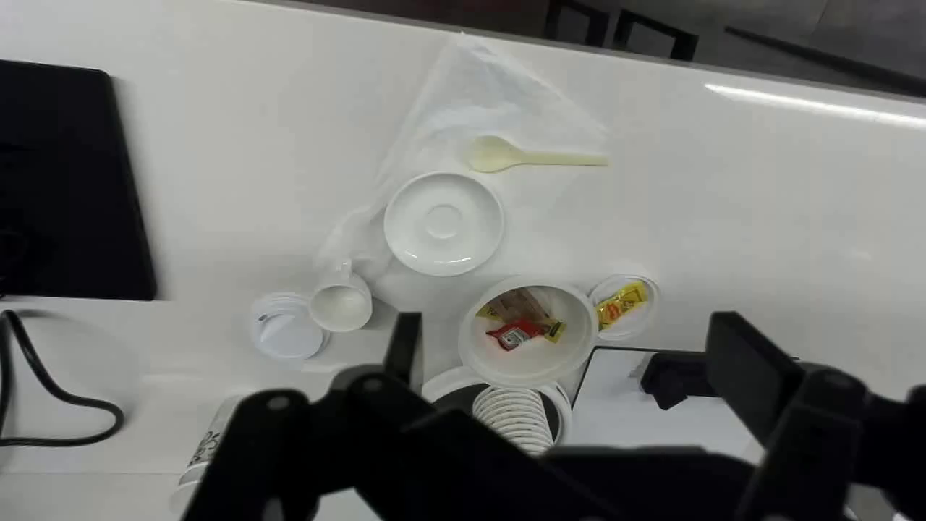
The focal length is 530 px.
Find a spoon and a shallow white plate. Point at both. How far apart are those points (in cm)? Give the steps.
Spoon: at (496, 154), depth ~ 50.9 cm
Shallow white plate: at (445, 218), depth ~ 53.7 cm
Offset across the image ~ 7.7 cm
Depth offset = 53.7 - 50.9 = 2.8 cm
Straight-line distance = sqrt(offset across the image**2 + depth offset**2) = sqrt(7.7**2 + 2.8**2) = 8.2 cm
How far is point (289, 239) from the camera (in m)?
0.55
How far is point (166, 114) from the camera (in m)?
0.47
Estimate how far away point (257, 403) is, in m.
0.11
